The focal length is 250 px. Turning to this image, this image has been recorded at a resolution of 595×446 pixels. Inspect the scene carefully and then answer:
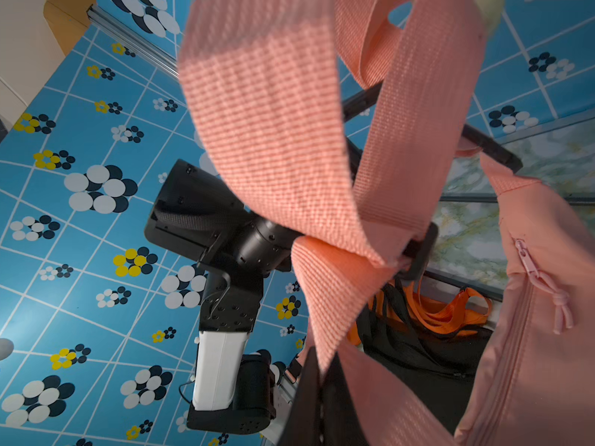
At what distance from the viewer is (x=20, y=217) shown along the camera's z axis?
64.5 centimetres

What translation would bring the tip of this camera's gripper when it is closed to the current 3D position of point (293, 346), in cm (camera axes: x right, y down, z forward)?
(-1.5, 39.3, 86.9)

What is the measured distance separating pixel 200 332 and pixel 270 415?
19.7 cm

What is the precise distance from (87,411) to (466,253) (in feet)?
3.32

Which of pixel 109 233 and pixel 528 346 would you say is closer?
pixel 528 346

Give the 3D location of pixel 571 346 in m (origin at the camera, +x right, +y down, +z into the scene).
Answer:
(0.259, 0.110, 0.221)

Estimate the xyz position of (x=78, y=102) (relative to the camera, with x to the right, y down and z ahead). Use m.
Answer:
(-0.585, -0.302, 0.698)

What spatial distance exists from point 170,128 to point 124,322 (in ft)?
1.80

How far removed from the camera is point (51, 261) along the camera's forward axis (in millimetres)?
668

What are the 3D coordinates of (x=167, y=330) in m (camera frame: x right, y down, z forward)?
(-0.389, 0.302, 0.785)

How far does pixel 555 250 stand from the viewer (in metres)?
0.23

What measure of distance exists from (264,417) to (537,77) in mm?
726

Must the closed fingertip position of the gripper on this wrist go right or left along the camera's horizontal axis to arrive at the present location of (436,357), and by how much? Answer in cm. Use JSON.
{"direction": "right", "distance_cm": 25.6}

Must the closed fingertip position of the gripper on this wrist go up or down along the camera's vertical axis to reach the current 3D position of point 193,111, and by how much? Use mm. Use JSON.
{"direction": "up", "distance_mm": 73}

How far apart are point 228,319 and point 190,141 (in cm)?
71.1

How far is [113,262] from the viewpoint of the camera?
72.6 cm

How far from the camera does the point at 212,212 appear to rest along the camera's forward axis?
21.8 cm

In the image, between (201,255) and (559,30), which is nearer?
(201,255)

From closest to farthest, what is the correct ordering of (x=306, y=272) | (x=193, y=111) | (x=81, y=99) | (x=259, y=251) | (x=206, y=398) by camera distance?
(x=193, y=111)
(x=306, y=272)
(x=259, y=251)
(x=206, y=398)
(x=81, y=99)

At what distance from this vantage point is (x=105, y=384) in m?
0.71

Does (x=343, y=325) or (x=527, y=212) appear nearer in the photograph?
(x=343, y=325)

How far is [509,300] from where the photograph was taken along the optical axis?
0.27m

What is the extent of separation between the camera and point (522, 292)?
0.26 metres

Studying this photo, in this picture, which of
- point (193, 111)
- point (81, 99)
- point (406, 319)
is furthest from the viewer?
point (81, 99)

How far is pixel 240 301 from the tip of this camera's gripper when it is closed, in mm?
173

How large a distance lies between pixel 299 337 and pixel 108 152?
2.774 ft

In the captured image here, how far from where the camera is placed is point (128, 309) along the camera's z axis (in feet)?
2.43
